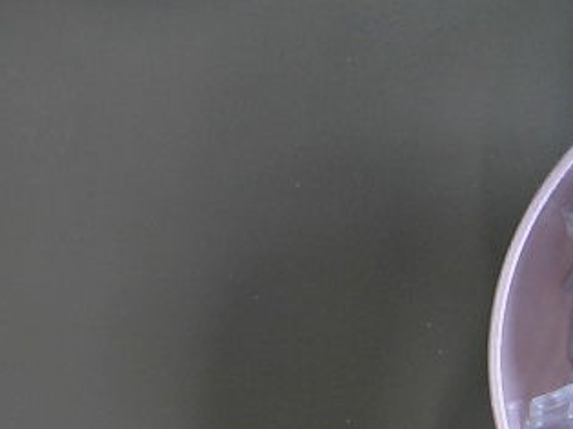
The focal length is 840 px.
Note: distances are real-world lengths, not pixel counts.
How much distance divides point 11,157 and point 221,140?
0.101 m

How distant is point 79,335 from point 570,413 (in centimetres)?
21.3

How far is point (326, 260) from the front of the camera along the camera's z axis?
1.218 feet

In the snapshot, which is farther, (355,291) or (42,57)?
(42,57)

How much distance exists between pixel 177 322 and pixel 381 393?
9.6 cm

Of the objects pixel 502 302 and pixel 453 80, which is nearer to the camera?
pixel 502 302

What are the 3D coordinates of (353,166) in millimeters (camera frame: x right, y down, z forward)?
(29, -21, 374)

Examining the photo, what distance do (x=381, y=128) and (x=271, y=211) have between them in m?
0.060

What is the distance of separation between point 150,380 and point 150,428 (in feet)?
0.071

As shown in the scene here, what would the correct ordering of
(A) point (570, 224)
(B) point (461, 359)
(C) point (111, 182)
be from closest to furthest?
1. (A) point (570, 224)
2. (B) point (461, 359)
3. (C) point (111, 182)

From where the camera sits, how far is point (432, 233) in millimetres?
367

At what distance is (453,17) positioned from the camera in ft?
1.236

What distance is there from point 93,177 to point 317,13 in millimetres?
125

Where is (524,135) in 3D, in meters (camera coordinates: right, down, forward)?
(0.100, -0.033, 0.367)

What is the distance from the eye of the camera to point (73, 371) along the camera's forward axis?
379mm

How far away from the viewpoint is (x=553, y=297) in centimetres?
33.1

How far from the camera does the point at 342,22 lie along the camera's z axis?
382 mm

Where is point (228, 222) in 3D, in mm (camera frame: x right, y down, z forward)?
(-26, 4, 378)

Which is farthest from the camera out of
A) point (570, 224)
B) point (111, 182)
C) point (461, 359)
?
point (111, 182)

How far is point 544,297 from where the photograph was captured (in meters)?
0.325

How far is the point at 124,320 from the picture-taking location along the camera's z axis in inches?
14.92

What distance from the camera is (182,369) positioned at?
37.3 centimetres

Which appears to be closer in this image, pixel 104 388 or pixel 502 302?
pixel 502 302
